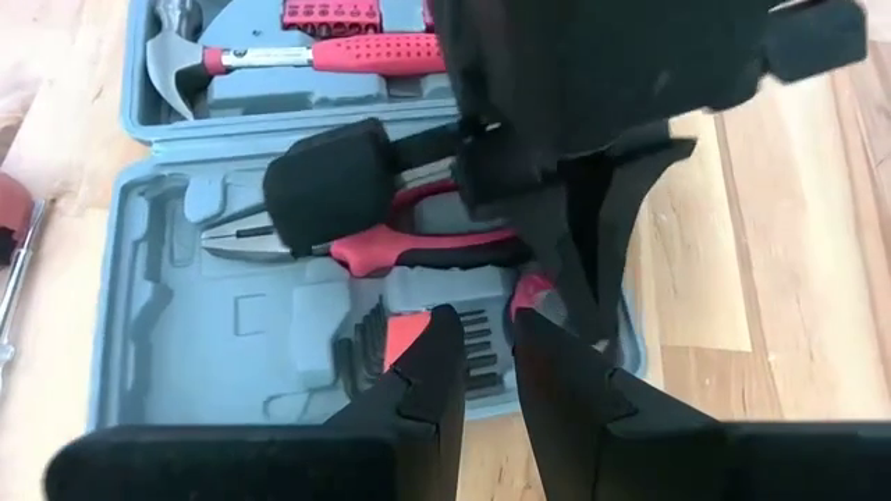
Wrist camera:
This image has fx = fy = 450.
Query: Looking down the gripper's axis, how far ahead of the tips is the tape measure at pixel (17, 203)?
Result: 0.088 meters
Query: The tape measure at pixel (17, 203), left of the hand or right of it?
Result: Left
